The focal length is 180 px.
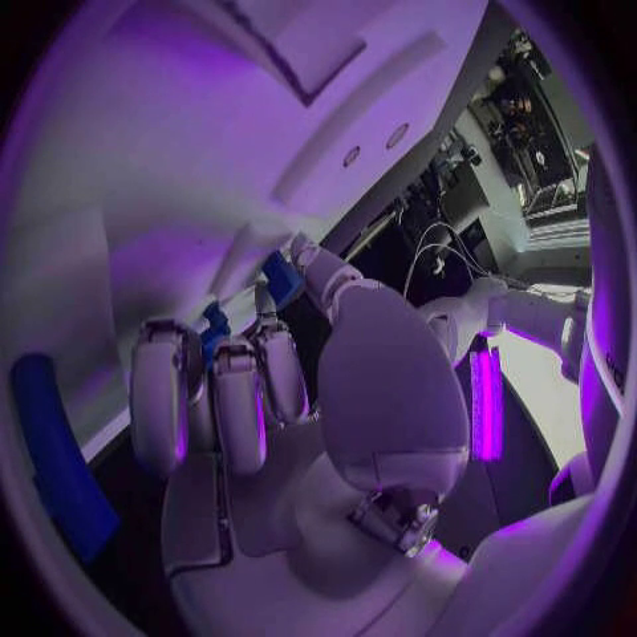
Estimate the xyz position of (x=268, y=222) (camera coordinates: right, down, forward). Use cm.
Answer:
(-2.6, -4.5, 9.7)

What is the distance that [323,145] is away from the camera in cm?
6.8

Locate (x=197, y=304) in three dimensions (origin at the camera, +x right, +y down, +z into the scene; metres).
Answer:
(-0.076, -0.008, 0.103)

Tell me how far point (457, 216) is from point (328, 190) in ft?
4.722

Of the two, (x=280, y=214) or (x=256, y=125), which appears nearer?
(x=256, y=125)

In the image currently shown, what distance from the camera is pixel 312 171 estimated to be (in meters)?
0.076

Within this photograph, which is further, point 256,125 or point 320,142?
point 320,142

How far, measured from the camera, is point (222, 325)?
0.125 metres

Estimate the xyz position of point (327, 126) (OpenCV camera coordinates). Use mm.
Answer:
(6, -68, 62)

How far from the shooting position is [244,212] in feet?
0.249

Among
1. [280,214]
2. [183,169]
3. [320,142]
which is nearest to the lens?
[183,169]

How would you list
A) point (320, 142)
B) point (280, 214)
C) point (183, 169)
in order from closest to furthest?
point (183, 169) < point (320, 142) < point (280, 214)

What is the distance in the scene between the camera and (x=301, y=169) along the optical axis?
74mm

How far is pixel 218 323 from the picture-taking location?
0.124 meters

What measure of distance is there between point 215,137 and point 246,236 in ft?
0.161

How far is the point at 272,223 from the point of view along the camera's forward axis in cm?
10.1

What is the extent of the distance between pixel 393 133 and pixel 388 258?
256.6 centimetres

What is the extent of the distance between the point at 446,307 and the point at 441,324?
0.124 feet

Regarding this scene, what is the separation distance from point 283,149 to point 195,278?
0.218 ft

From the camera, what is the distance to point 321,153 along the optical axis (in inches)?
2.76

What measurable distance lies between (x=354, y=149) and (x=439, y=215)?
0.662m

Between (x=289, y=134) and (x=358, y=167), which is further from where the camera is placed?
(x=358, y=167)

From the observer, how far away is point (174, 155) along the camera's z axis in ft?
0.105
